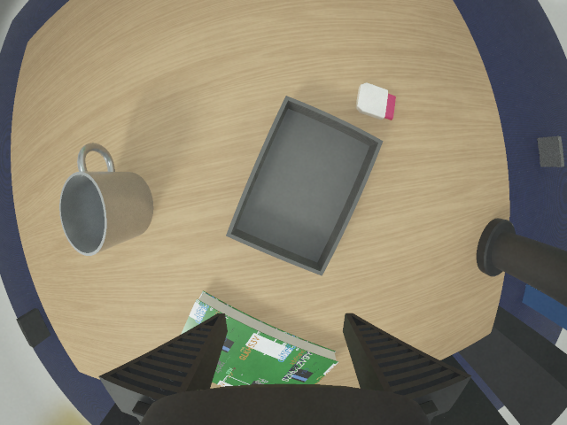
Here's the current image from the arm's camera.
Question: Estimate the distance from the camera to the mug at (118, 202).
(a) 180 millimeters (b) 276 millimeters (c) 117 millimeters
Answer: a

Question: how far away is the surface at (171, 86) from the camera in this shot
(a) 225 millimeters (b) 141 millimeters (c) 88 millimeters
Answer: a

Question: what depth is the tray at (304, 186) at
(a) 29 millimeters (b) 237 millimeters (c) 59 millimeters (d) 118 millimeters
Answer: b

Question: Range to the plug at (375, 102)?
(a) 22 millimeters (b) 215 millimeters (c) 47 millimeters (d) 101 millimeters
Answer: b

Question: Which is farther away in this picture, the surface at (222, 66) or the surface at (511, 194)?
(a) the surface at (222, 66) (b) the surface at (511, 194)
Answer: b

